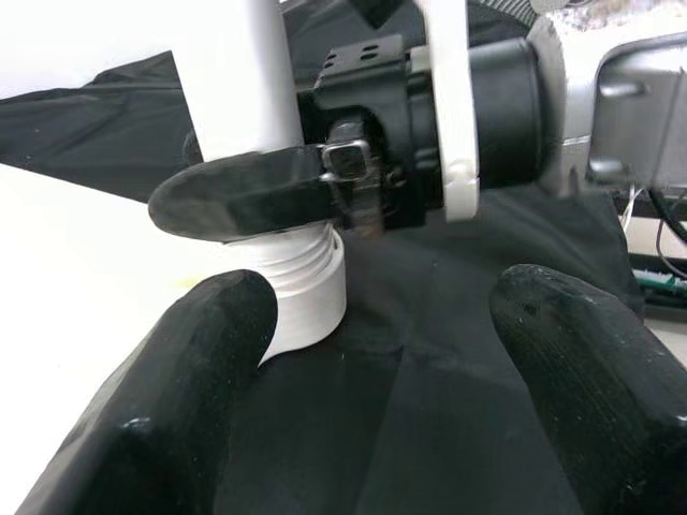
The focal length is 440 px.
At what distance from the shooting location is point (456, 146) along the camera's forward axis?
0.116 m

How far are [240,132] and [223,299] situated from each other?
2.77 inches

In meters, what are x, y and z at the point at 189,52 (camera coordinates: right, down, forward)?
(-0.046, -0.059, 0.126)

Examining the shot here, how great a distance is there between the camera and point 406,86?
0.381ft

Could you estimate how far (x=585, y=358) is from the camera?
6.6cm

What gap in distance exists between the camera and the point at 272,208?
0.393 feet

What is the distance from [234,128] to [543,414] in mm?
112

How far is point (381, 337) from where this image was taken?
0.197 metres

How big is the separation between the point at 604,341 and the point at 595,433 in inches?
0.54

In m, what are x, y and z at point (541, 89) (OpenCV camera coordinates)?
(0.054, -0.046, 0.121)

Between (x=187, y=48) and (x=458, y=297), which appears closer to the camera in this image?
(x=187, y=48)

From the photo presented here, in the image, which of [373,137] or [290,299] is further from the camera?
[290,299]

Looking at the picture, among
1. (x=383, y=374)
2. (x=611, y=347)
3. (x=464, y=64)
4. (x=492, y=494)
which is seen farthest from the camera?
(x=383, y=374)

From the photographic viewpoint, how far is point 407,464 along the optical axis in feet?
0.497

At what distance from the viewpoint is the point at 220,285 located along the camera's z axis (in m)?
0.088

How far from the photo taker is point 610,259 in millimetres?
232

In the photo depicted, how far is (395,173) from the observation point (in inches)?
4.83

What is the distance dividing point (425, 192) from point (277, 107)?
5.2 centimetres

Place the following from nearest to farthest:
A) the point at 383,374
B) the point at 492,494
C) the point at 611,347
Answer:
the point at 611,347
the point at 492,494
the point at 383,374

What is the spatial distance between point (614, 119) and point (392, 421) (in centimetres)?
12.3

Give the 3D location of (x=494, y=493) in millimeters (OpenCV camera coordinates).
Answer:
(48, 77, 141)

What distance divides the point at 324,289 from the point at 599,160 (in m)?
0.107

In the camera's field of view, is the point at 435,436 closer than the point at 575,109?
No
